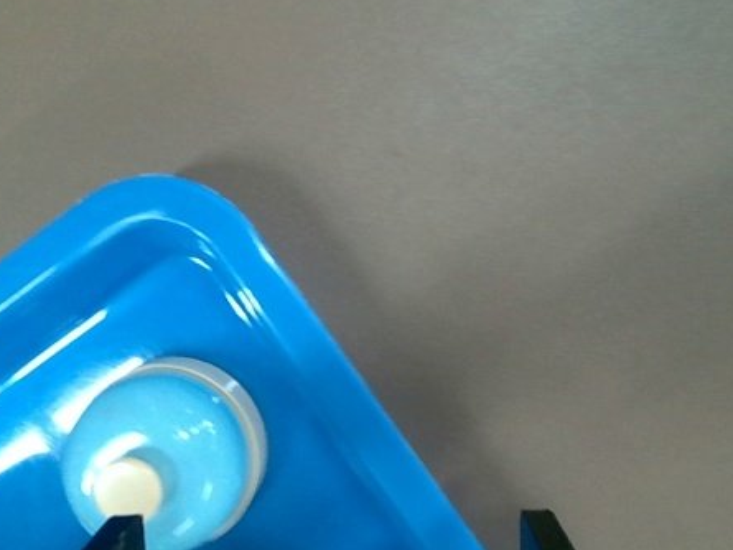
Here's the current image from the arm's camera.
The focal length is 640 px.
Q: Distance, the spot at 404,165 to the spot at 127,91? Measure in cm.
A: Around 10.0 cm
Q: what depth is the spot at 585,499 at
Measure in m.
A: Around 0.224 m
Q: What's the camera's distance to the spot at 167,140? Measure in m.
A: Around 0.225 m
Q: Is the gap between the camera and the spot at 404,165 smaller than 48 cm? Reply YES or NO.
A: YES
